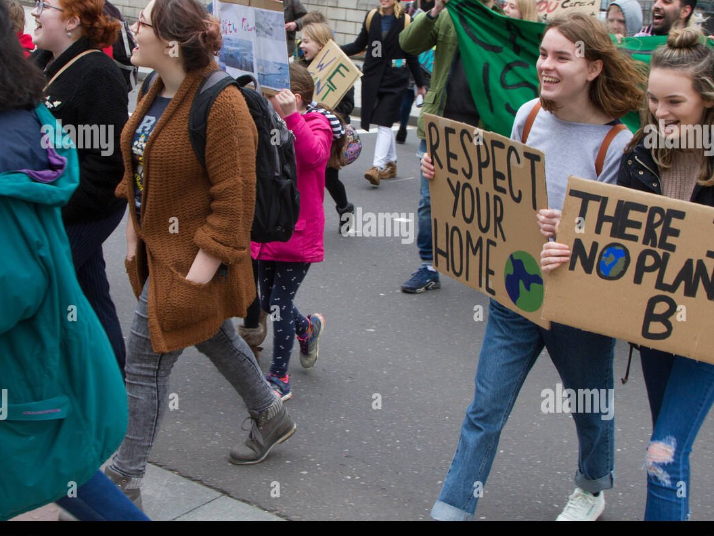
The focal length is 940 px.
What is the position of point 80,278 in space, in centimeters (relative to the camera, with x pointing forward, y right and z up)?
(411, -120, -4)

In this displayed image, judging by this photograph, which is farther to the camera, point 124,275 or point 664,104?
point 124,275

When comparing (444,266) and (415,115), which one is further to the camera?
(415,115)

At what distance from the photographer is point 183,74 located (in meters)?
3.24

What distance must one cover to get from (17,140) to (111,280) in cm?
384

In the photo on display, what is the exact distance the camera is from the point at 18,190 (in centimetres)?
230

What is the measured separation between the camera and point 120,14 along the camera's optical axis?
199 inches

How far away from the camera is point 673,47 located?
2.80 meters

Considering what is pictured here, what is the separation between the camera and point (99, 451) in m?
2.58

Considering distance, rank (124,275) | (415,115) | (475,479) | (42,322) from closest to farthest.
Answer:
(42,322), (475,479), (124,275), (415,115)

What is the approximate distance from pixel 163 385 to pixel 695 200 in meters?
1.90

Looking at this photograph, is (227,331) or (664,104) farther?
(227,331)

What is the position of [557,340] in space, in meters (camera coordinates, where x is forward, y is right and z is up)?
(3.08, 0.66, -0.24)

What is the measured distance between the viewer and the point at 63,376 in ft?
8.14

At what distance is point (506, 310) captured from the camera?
3.17 metres

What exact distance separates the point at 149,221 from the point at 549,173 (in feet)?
4.51

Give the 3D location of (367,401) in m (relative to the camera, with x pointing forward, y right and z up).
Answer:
(4.55, 0.05, -0.64)

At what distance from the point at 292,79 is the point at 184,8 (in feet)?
4.58

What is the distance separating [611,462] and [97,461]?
1.82 m

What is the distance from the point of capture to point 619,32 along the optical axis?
286 inches

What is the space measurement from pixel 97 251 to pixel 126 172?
32.5 inches

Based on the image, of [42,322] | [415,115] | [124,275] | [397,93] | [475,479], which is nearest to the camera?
[42,322]

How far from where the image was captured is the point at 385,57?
9.83m
